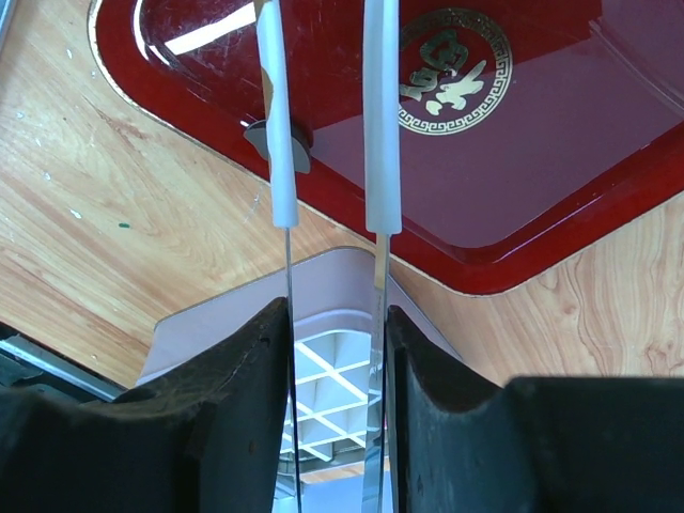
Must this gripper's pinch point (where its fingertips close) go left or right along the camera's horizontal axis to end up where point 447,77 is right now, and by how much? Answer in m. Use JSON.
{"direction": "right", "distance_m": 0.046}

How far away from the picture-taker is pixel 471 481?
0.143ft

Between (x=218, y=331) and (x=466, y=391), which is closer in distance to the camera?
(x=466, y=391)

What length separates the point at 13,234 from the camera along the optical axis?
268 millimetres

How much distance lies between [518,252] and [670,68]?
11.4cm

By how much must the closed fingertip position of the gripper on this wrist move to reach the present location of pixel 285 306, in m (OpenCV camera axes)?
(-0.015, -0.002, -0.010)

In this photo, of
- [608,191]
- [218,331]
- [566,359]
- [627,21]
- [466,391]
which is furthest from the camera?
[566,359]

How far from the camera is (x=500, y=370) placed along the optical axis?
37.9 cm

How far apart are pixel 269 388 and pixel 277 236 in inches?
6.50

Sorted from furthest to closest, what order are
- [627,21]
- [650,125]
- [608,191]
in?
1. [608,191]
2. [650,125]
3. [627,21]

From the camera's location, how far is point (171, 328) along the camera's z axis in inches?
12.48

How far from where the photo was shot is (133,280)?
0.978 feet

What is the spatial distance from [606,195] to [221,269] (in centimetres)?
22.3

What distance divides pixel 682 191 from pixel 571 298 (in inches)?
4.34

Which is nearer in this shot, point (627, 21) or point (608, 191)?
point (627, 21)

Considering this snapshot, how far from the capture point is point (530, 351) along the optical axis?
1.169 ft

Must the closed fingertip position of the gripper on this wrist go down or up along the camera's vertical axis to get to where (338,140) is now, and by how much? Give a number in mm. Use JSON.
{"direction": "up", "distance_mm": 71}

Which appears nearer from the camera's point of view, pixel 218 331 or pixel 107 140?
pixel 107 140

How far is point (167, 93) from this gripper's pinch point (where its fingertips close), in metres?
0.115

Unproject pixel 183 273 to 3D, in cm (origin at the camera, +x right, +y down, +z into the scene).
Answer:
(-10.0, 1.0, 29.1)

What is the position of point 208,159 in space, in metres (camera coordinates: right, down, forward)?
(-0.065, -0.047, 0.226)

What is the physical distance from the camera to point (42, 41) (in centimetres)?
18.4

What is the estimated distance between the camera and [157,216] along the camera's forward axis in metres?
0.255

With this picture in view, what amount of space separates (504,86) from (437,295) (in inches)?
5.90

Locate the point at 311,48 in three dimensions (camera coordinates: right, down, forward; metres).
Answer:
(-0.012, -0.082, 0.181)

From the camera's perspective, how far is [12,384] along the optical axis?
0.407 meters

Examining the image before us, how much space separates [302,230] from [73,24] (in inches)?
5.46
